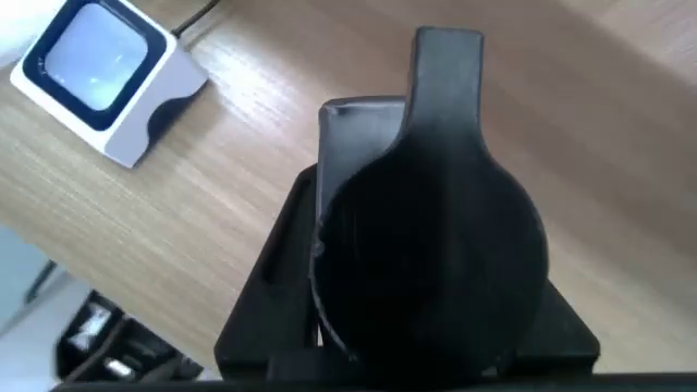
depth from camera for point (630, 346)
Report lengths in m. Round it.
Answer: 0.32 meters
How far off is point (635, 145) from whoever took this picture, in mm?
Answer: 339 millimeters
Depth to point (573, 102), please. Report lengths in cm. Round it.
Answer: 34 centimeters
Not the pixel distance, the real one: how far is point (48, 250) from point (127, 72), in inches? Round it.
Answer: 7 inches
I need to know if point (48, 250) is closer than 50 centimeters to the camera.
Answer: yes
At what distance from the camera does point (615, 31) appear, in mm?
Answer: 345 millimeters
